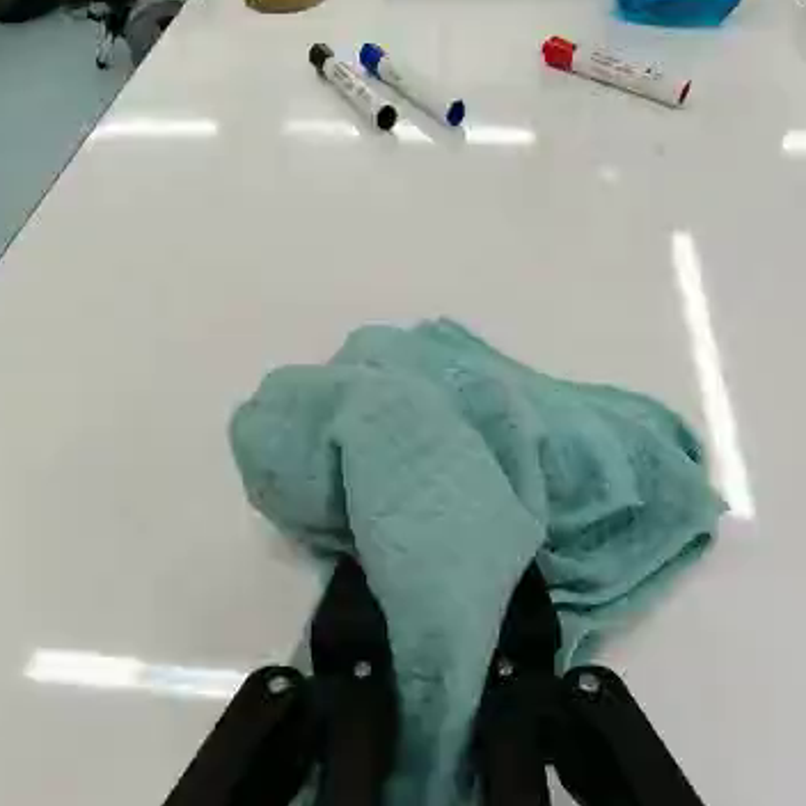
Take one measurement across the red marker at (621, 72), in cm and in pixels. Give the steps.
Real span ≈ 12.1 cm
Edge pixels: (543, 46), (688, 94)
Apparent span = √((688 − 543)² + (94 − 46)²) = 153 px
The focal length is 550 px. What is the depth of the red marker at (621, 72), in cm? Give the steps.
Distance = focal length × real span ÷ apparent span = 550 × 12.1 ÷ 153 = 43.5 cm
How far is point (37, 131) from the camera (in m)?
1.88
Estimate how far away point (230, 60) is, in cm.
44.9
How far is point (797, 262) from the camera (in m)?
0.31
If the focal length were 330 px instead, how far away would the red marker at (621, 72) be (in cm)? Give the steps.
Distance = focal length × real span ÷ apparent span = 330 × 12.1 ÷ 153 = 26.1 cm
